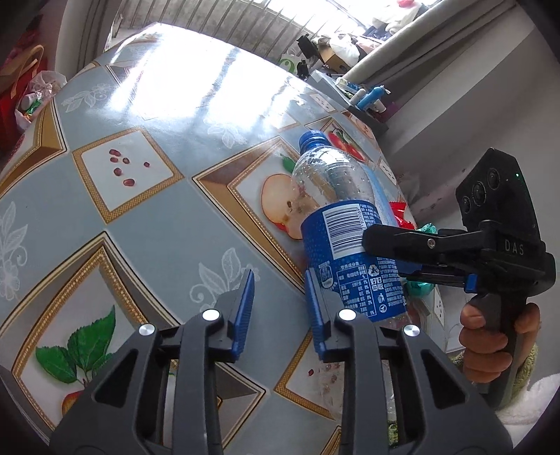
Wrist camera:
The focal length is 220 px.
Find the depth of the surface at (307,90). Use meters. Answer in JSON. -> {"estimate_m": 0.416}
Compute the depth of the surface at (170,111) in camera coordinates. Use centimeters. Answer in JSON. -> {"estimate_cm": 16.6}
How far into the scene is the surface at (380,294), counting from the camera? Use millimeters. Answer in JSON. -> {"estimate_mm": 113}
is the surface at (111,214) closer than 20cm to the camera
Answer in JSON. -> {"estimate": true}
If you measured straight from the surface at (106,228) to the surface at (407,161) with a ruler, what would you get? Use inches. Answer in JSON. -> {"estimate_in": 69.3}
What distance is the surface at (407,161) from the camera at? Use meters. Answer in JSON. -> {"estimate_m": 1.409}
